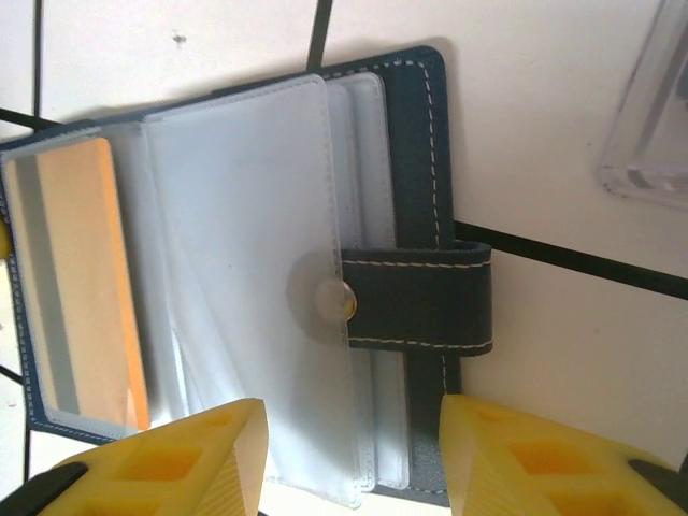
Operator: Can you tell if the strap located at (x=425, y=299) is closer to the camera than the orange-beige card located at (x=91, y=269)?
Robot: Yes.
Operator: Would the point at (x=415, y=90) be more than 36 millimetres from the camera in this shot?
Robot: Yes.
Operator: Depth reading at the card holder located at (x=419, y=161)? A rough figure will do. Don't use digits.
Robot: Eighty-nine millimetres.
Operator: From the viewpoint of this shot, is the point at (x=407, y=411) under 240 millimetres away?
Robot: Yes.
Operator: The card holder located at (x=419, y=161) is how far from the orange-beige card located at (x=91, y=269)? A rough figure will do. Don't use digits.
Robot: One hundred millimetres.
